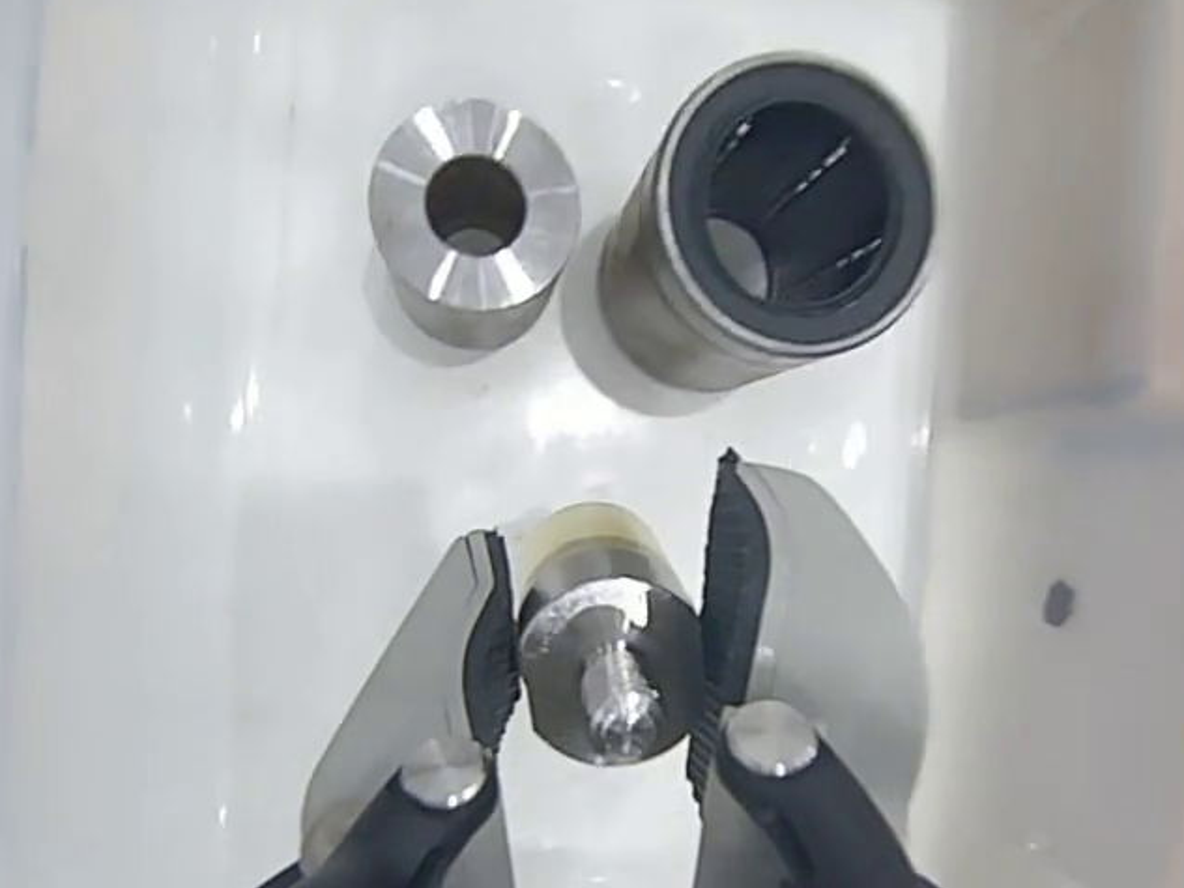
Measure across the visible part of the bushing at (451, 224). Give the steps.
True size ≈ 3.7 cm
Edges: (371, 224), (578, 224)
Apparent size = 578 - 371 = 207 px
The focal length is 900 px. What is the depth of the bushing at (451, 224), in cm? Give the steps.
Depth = focal length * true size / apparent size = 900 * 3.7 / 207 = 16.1 cm
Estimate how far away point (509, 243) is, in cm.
17.3
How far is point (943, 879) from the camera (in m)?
0.225
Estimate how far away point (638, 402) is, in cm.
21.8
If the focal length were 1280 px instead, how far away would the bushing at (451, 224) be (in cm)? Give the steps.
Depth = focal length * true size / apparent size = 1280 * 3.7 / 207 = 22.9 cm
